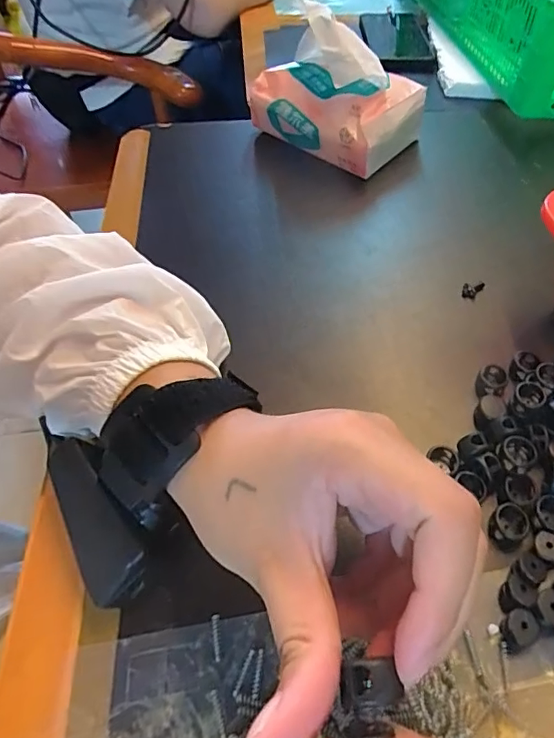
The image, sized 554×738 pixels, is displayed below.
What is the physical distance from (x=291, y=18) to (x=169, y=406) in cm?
67.4

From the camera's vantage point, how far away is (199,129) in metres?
0.457

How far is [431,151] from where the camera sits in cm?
43.2

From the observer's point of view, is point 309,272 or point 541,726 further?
point 309,272

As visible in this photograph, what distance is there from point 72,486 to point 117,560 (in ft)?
0.131

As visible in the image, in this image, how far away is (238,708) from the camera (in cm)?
20.5

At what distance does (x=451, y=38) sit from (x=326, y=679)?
69.6 cm

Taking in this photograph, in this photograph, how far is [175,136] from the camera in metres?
0.458

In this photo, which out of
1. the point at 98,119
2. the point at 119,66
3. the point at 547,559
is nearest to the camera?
the point at 547,559

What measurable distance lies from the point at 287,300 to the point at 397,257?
0.090m

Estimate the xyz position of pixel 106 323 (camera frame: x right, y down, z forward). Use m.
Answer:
(-0.077, -0.024, 0.241)

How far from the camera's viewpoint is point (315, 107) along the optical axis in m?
0.393

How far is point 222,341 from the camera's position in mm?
287

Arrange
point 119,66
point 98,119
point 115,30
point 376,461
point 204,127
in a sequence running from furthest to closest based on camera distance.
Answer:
point 98,119
point 115,30
point 119,66
point 204,127
point 376,461

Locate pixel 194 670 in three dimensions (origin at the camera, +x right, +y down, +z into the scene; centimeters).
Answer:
(-3.0, 11.9, 21.6)

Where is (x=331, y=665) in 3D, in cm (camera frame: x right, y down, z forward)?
(1.6, 7.8, 13.7)

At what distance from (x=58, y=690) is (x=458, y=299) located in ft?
0.945

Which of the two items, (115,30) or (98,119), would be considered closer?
(115,30)

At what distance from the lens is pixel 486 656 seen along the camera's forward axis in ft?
0.669

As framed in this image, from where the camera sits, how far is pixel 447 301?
318 mm

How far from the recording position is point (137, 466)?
200 millimetres

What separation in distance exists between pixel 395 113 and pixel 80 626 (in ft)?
1.333

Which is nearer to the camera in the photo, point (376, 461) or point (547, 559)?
point (376, 461)
